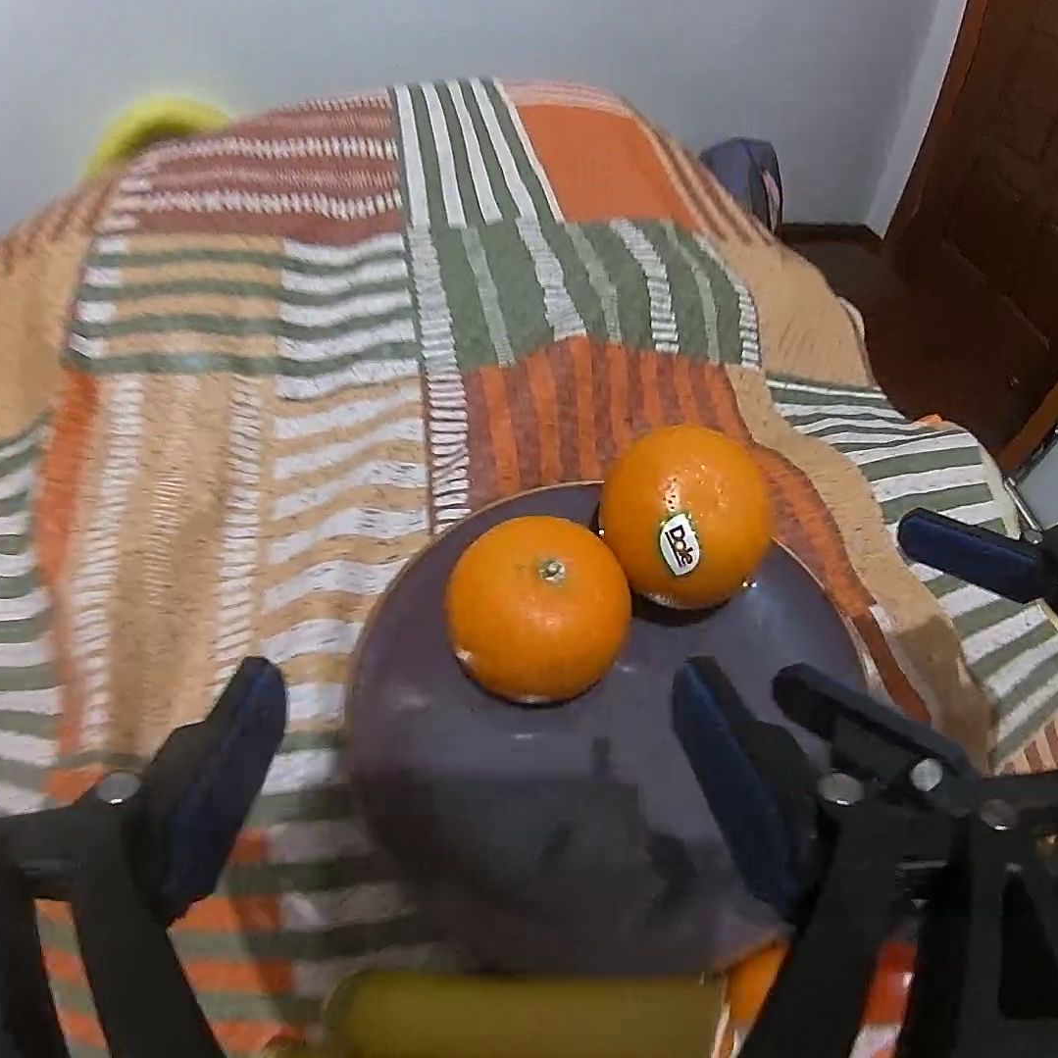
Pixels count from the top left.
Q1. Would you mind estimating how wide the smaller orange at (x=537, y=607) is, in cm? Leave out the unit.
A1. 6.3

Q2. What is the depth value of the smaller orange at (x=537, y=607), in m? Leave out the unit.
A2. 0.187

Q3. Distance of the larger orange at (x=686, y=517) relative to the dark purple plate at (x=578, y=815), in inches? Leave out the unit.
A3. 4.2

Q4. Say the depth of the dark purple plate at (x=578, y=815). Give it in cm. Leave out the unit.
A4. 18.3

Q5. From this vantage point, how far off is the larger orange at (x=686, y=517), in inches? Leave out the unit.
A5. 7.7

